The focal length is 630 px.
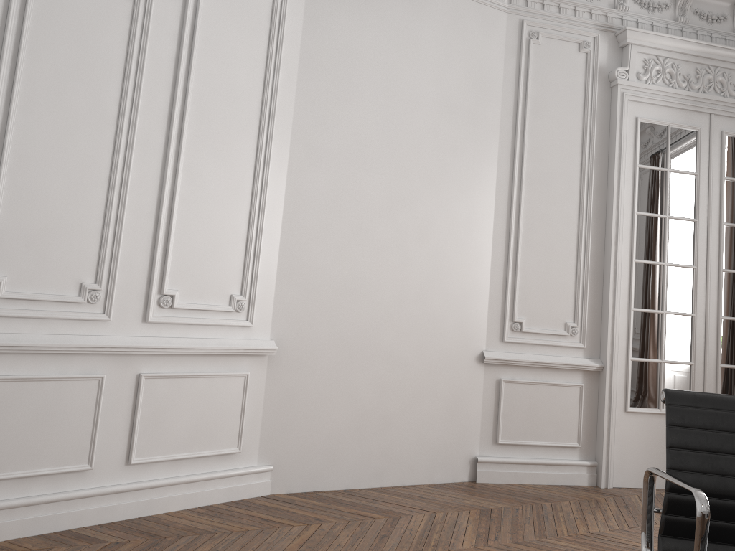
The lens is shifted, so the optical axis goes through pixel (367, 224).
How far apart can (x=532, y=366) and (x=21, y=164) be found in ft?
10.5

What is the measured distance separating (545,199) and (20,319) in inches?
126

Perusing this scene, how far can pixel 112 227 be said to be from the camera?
114 inches

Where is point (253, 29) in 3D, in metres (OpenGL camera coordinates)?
(-0.62, 1.05, -3.44)

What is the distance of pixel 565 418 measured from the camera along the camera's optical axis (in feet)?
13.7

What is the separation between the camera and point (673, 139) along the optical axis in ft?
14.8

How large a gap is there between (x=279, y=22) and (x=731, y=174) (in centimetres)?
338

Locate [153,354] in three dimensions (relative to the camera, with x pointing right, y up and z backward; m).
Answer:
(-1.01, -0.62, -3.01)

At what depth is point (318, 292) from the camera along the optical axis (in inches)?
142

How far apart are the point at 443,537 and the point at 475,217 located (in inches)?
76.7

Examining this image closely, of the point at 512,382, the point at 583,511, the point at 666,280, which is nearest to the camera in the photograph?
the point at 583,511

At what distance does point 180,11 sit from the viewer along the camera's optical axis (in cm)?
315

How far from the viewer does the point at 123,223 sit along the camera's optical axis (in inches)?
114

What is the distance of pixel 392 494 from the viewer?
359cm

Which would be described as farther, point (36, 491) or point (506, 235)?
point (506, 235)

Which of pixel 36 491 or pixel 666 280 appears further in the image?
pixel 666 280

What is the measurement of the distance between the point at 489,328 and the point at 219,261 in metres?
1.86

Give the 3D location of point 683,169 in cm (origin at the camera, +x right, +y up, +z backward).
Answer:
(225, 39, -451)

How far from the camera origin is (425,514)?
10.8 feet

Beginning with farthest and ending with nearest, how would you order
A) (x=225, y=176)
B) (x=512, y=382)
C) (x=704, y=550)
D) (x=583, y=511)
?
(x=512, y=382)
(x=583, y=511)
(x=225, y=176)
(x=704, y=550)

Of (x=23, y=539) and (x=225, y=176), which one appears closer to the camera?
(x=23, y=539)

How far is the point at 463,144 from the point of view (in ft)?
13.6

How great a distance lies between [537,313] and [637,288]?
735 mm
